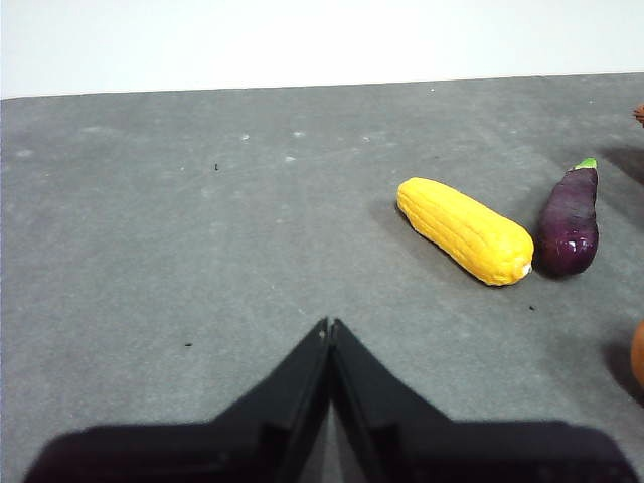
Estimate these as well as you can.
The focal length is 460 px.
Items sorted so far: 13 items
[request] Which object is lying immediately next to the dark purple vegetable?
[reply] The yellow corn-shaped object
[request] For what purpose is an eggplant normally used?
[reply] An eggplant is normally cooked and eaten as food.
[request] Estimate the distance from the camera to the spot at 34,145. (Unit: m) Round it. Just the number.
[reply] 0.51
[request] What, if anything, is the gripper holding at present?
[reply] The gripper is not holding anything.
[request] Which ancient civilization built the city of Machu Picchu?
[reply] The Inca civilization
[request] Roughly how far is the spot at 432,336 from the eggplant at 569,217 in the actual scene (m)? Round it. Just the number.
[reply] 0.14
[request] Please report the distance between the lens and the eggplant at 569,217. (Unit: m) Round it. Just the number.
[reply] 0.32
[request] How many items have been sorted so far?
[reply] A total of 13 items have been sorted so far.
